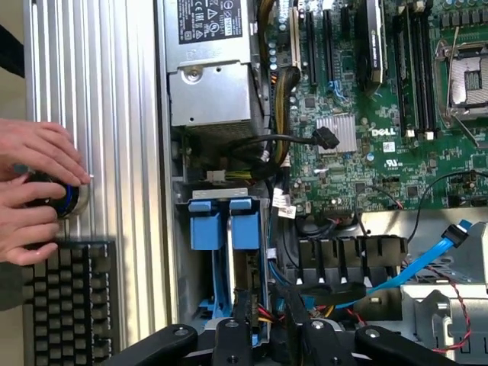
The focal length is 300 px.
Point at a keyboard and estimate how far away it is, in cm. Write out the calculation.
Position in the image: (70, 290)
Endpoints: (23, 305), (116, 302)
Apparent size = √((116 - 23)² + (305 - 302)²) = 93 px
Real size ≈ 12.4 cm
Distance from the camera = focal length × real size / apparent size = 300 × 12.4 / 93 = 40.0 cm
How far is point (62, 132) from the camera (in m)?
0.40
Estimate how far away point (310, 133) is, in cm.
36.7
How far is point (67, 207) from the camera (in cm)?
40.2
